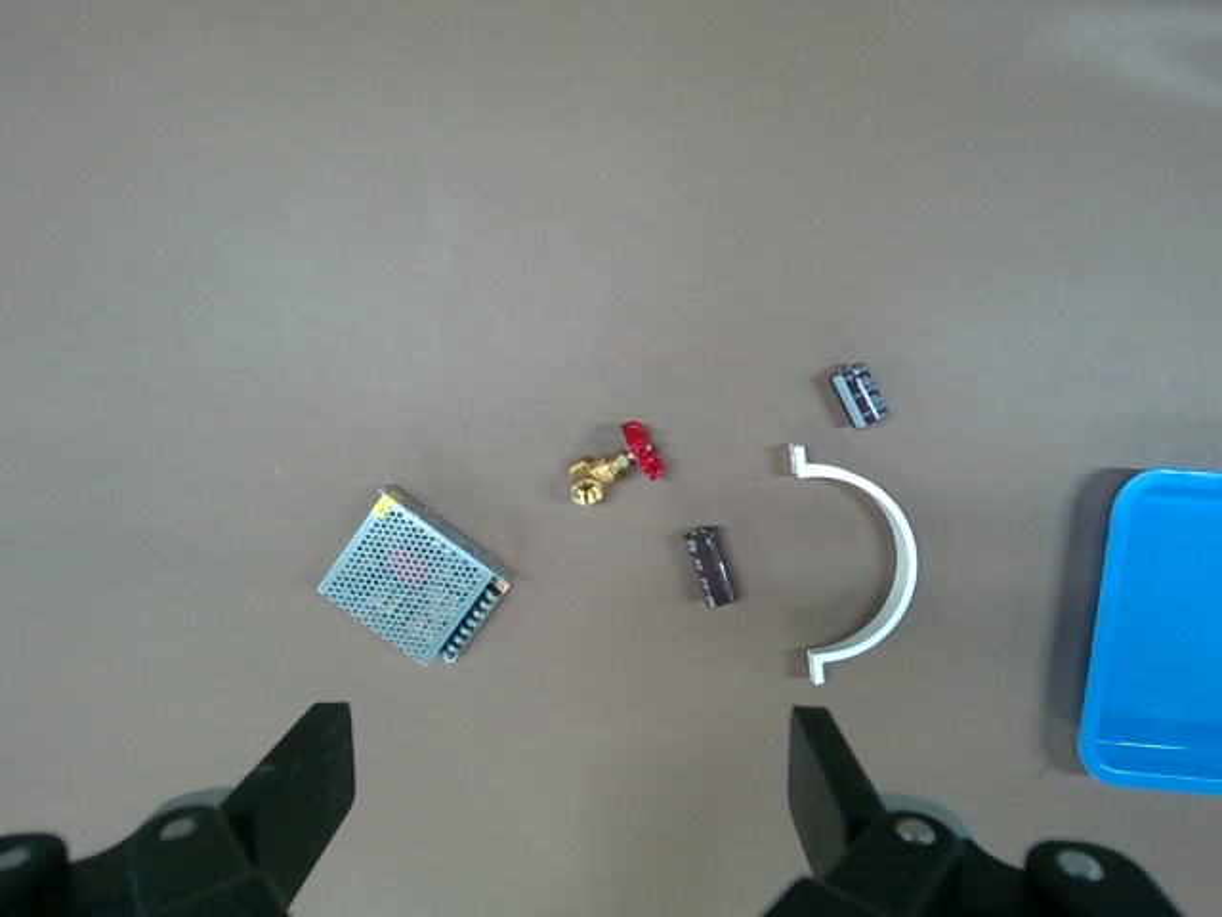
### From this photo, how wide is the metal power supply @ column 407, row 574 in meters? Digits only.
0.12

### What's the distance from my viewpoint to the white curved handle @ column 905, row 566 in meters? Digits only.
0.60

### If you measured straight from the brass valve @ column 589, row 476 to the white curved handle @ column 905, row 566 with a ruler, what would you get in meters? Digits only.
0.27

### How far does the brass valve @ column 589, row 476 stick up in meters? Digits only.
0.05

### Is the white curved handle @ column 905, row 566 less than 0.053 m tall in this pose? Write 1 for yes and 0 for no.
1

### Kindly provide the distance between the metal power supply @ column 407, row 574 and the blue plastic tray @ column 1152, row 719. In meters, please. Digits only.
0.64

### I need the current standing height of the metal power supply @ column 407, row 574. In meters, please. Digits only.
0.03

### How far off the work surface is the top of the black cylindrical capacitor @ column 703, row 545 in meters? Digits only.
0.02

